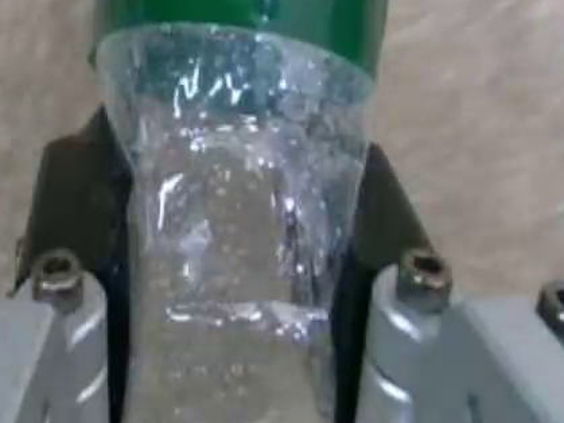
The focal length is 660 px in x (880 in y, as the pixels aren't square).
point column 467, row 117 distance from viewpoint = 0.19 m.
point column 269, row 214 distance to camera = 0.10 m.
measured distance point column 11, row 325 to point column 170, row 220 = 0.03 m.
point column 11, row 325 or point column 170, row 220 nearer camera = Point column 11, row 325.
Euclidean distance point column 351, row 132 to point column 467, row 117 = 0.09 m.
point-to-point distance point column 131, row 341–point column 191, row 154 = 0.02 m.
